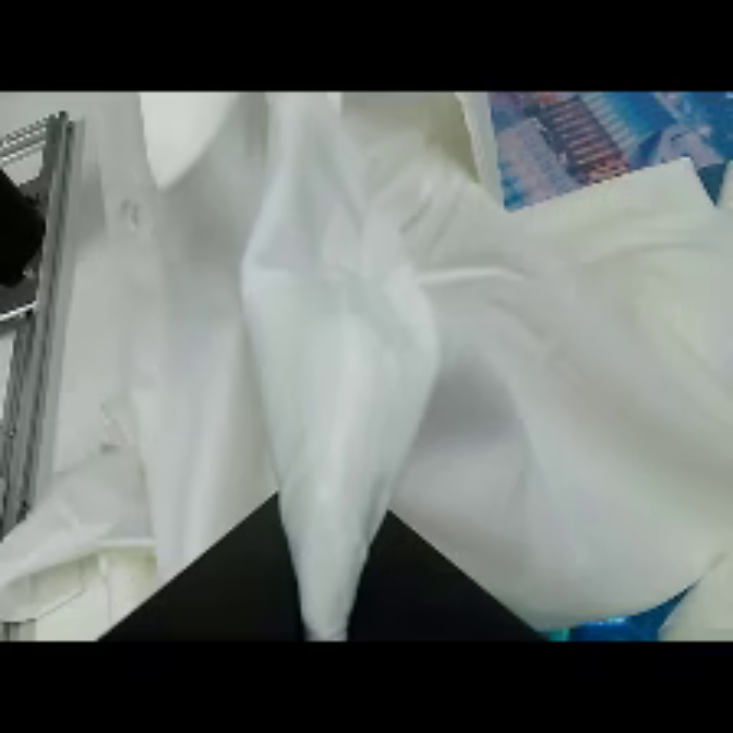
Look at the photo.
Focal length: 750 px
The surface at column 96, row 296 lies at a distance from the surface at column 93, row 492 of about 21.3 cm.
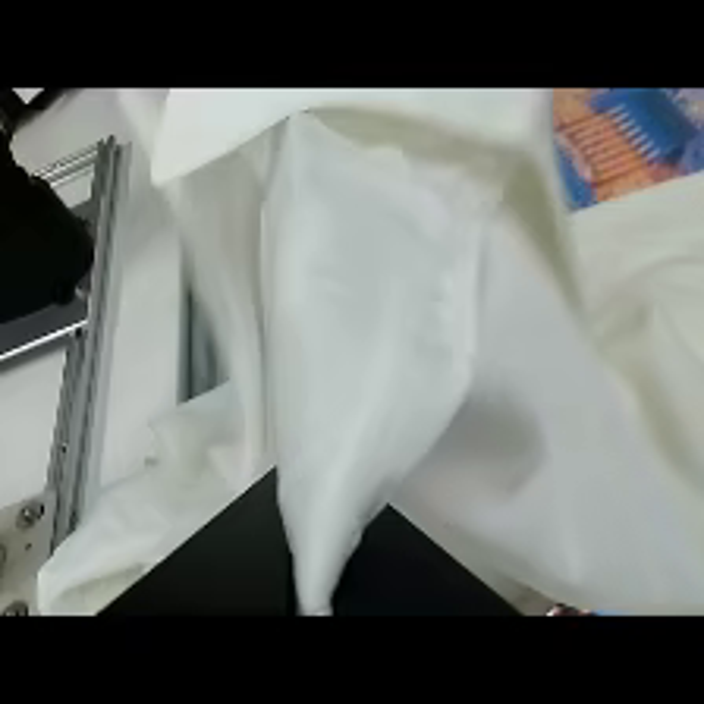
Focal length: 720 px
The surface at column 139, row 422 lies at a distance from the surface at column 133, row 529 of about 11.0 cm.
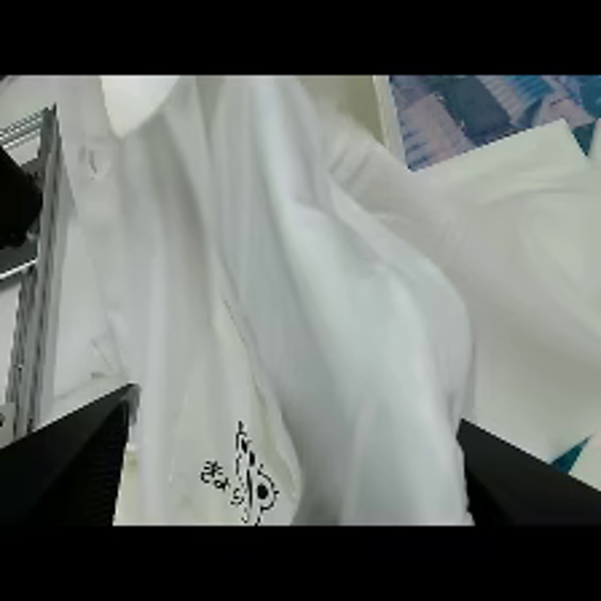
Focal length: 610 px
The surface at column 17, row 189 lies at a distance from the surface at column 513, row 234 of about 50.3 cm.
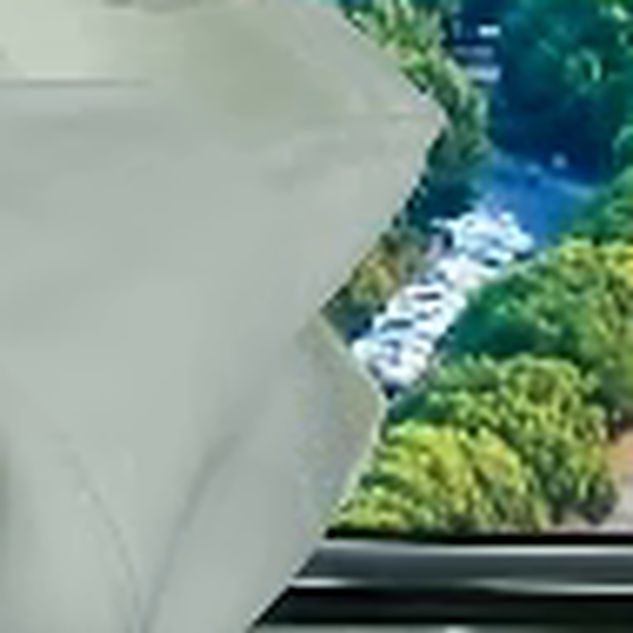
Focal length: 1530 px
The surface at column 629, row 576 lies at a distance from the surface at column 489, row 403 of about 6.4 cm.
